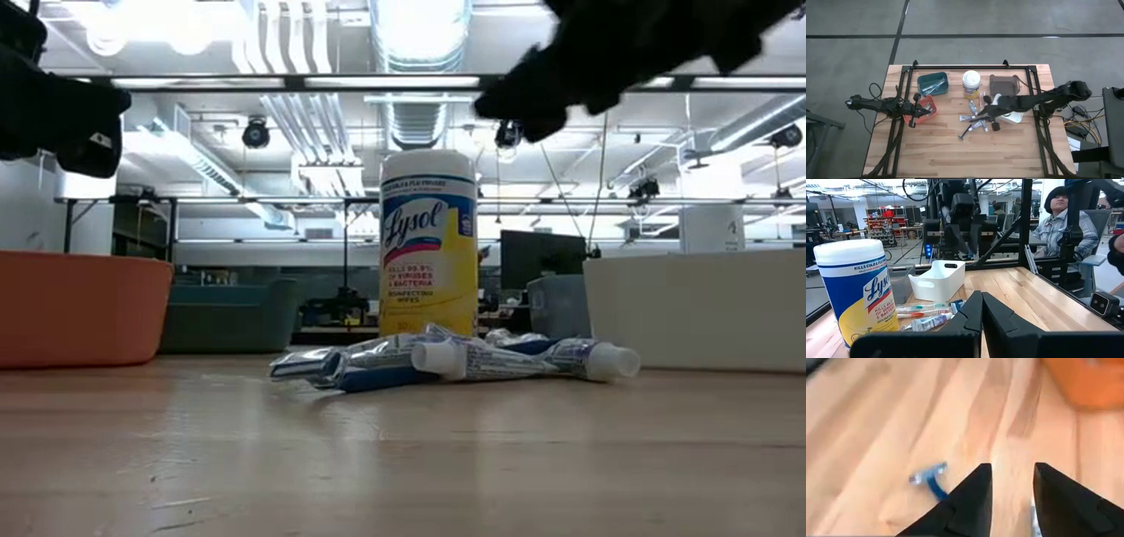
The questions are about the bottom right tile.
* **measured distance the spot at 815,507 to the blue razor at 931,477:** 4.4 inches.
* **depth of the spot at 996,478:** 12.2 inches.
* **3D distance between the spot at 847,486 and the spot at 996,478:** 6.0 inches.
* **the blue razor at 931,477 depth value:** 12.0 inches.
